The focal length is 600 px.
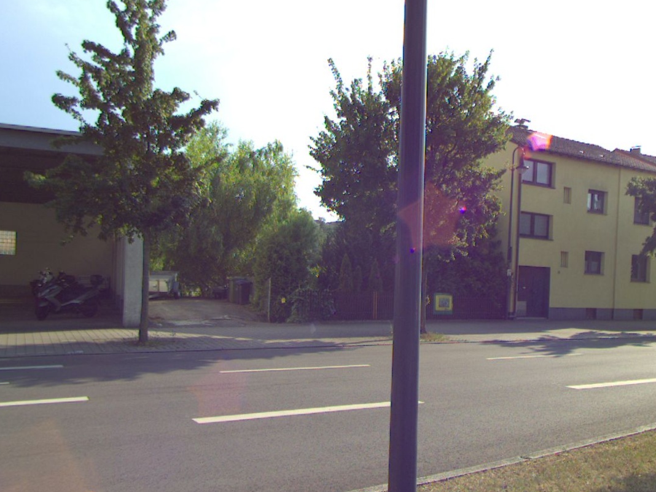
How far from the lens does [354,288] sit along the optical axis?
22.2m

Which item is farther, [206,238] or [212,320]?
[206,238]

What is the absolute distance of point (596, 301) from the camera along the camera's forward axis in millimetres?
27842

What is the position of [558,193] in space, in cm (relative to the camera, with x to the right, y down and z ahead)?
(1027, -223, 2664)

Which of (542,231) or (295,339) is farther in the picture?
(542,231)

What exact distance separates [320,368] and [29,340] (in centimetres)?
714

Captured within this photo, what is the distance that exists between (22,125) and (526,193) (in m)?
18.9

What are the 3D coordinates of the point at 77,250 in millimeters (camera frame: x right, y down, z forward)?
(-13995, 311, 34715)

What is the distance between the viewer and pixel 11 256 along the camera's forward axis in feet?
110

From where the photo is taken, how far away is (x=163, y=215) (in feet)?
45.6

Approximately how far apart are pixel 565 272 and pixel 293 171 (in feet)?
45.4

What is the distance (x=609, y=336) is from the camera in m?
18.2

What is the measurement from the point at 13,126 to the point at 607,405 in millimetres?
15797

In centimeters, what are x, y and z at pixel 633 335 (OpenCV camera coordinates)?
(1011, 281, 1937)

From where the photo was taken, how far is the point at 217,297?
25.5 metres

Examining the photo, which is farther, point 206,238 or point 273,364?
point 206,238

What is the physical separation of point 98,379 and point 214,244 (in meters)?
18.4

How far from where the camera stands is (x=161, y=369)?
9.98m

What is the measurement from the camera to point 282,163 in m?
30.2

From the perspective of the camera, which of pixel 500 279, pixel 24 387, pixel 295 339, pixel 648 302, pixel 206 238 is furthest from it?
pixel 648 302

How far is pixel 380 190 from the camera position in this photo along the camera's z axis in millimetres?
16939

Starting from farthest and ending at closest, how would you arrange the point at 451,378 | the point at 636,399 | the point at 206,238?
the point at 206,238
the point at 451,378
the point at 636,399

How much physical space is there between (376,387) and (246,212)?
20.9 meters
